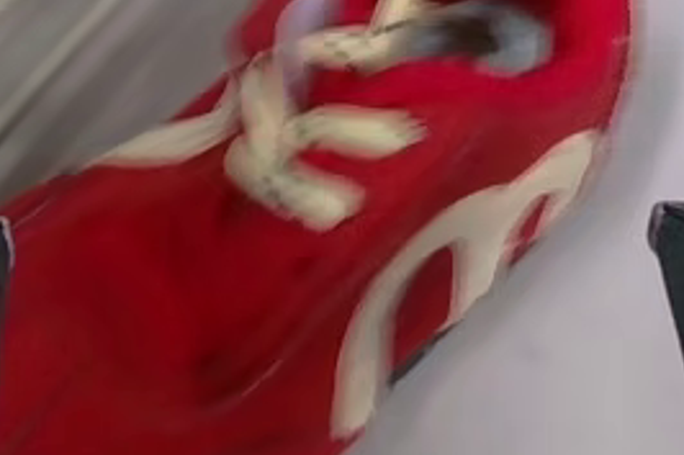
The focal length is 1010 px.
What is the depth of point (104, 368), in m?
0.135
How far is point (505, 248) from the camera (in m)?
0.164
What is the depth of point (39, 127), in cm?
20.2
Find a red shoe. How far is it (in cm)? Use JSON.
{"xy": [227, 286], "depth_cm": 13.9}
